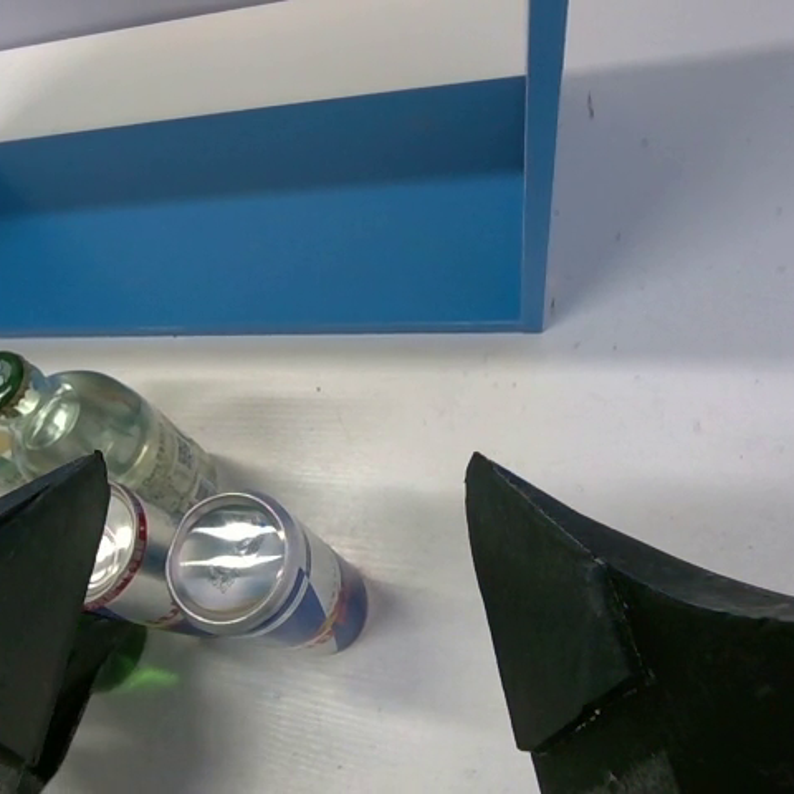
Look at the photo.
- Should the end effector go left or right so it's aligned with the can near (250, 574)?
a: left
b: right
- a
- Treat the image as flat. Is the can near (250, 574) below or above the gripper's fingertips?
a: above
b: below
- b
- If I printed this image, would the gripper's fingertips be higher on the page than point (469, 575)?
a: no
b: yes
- b
